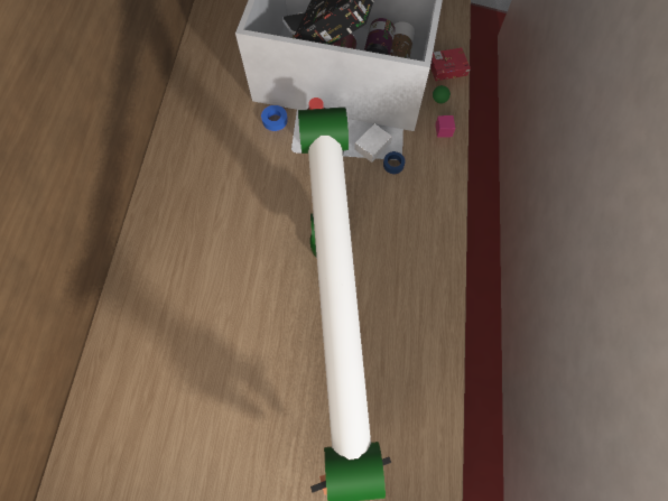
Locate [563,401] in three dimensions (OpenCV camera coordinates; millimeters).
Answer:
(523, 345, 1132)

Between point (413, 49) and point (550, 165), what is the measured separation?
1.616 ft

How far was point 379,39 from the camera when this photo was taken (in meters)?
1.13

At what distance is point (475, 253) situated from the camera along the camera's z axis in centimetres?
174.0

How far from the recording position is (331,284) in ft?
2.03

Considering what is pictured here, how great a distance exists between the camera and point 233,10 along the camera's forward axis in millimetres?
1303

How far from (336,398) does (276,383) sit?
397 mm

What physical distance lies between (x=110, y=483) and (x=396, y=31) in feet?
3.74

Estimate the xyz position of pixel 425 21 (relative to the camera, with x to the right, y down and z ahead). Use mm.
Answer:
(229, -573, 1210)

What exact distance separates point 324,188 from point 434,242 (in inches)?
19.06

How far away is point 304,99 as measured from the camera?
3.755ft

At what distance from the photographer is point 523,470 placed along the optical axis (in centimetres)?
133.3

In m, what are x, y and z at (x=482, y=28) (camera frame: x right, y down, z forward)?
(0.651, -0.971, 2.109)

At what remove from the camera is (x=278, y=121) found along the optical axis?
45.44 inches

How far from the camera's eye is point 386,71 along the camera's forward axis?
99.6 centimetres

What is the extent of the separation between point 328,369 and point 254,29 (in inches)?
31.30

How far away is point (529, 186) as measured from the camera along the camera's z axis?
1.50m
